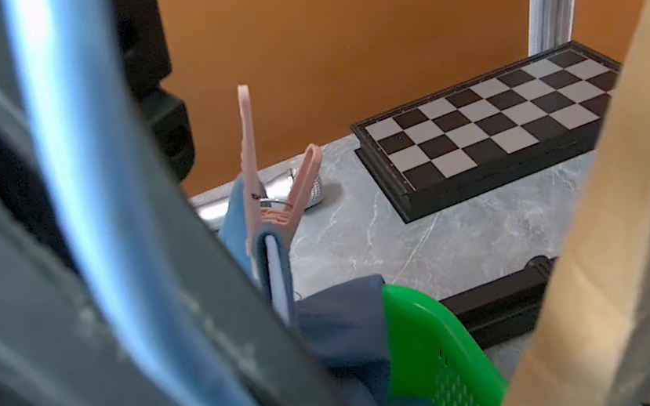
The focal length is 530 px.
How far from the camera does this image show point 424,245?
0.55m

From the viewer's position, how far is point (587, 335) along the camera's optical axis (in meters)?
0.10

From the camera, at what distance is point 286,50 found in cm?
69.6

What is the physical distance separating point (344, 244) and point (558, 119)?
26.7 centimetres

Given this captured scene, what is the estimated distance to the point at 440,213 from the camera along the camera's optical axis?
0.58 m

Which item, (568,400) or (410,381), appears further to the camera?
(410,381)

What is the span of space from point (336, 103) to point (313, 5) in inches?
5.24

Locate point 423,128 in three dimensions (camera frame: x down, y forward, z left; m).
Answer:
(-0.082, 0.640, -0.114)

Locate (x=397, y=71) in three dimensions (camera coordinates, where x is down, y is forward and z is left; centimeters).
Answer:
(-17.4, 76.6, -9.9)

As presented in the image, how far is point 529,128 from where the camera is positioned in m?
0.60

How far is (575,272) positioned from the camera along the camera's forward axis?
102 millimetres

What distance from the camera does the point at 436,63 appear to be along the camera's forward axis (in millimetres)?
780

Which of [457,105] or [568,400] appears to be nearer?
[568,400]

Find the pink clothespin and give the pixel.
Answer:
(274,220)

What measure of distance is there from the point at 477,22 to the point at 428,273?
1.341 feet

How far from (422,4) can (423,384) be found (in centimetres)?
51.2

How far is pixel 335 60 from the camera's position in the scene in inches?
28.52

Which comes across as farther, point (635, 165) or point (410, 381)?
point (410, 381)
